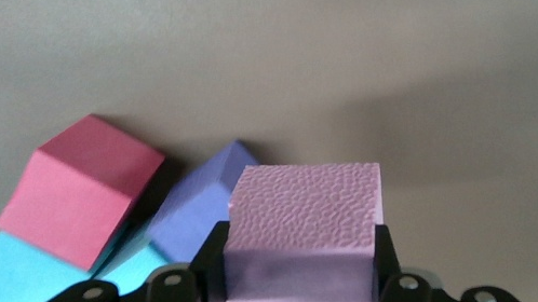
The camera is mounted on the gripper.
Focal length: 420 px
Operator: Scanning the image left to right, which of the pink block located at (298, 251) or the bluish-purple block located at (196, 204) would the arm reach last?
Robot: the pink block
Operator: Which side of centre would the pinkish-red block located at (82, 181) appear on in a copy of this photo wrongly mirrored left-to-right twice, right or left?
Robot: left
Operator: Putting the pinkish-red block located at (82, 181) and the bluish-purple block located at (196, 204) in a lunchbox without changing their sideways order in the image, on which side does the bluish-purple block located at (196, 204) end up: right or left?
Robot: right
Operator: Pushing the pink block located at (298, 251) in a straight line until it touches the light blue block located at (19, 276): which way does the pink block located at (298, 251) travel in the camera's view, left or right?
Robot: left
